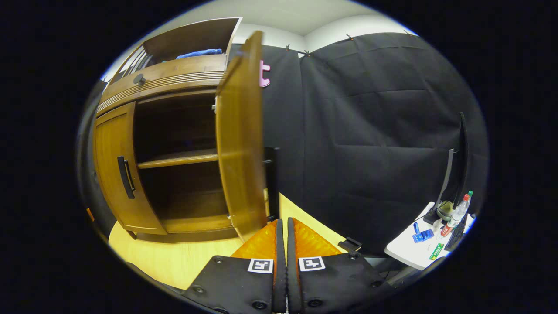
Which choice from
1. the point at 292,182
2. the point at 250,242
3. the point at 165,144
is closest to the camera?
the point at 250,242

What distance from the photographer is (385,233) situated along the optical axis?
1.843 feet

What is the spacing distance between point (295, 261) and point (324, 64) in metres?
1.214

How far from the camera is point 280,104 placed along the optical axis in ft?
3.130

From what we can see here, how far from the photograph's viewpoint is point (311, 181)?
1.015 meters

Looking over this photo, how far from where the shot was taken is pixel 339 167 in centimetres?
82.9

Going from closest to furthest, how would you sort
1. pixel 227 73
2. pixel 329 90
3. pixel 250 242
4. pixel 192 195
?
pixel 250 242, pixel 227 73, pixel 192 195, pixel 329 90

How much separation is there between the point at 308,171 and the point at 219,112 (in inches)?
33.13

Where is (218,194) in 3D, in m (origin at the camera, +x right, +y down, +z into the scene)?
(-0.350, 0.219, 0.716)

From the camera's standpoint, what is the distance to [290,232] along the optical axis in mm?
106

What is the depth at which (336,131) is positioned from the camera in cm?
83.0

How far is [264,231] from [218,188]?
0.739 metres

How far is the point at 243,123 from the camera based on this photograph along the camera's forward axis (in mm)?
139

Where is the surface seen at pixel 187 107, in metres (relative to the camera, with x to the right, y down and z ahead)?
(-0.452, -0.291, 0.528)

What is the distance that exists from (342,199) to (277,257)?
2.877 ft

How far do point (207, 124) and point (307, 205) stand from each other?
0.950 meters

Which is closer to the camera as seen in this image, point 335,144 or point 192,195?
point 192,195

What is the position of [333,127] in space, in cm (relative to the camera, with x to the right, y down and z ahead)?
(34.3, -23.6, 84.0)

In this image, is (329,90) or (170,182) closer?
(170,182)

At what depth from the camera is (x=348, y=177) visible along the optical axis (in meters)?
0.781

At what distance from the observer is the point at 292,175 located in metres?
1.046

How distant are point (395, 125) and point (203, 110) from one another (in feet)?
3.326

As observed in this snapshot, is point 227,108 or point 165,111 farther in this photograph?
point 165,111
